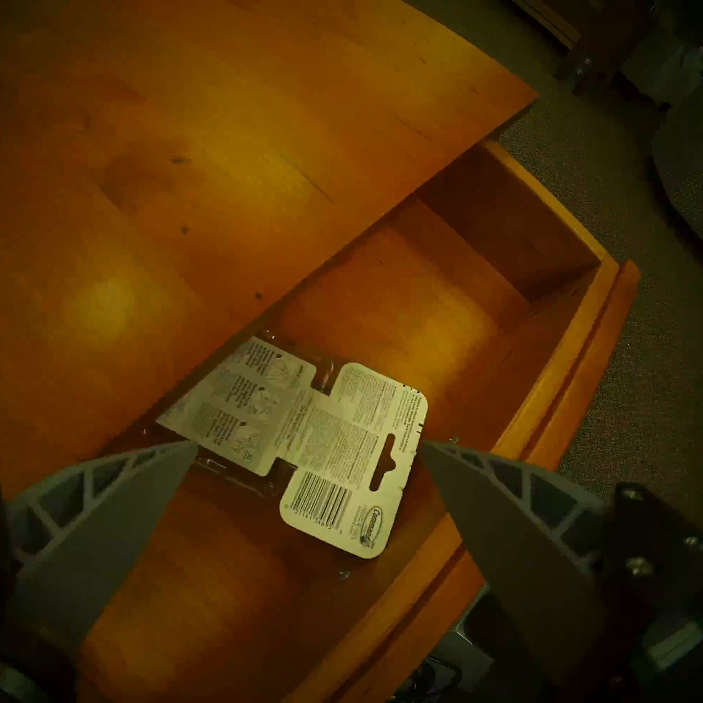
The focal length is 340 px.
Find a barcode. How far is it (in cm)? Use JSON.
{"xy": [322, 501], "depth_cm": 18.1}
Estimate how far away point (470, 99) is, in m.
0.195
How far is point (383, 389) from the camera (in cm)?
20.7
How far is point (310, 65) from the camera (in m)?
0.179
